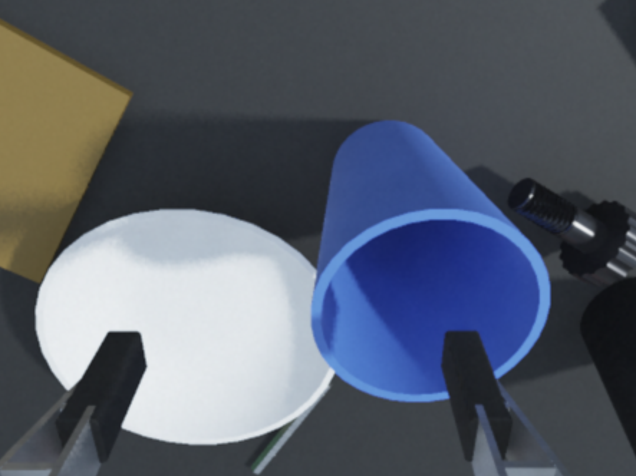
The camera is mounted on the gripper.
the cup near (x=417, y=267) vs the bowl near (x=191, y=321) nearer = cup
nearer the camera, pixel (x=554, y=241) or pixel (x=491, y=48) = pixel (x=491, y=48)
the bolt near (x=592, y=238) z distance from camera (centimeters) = 24.0
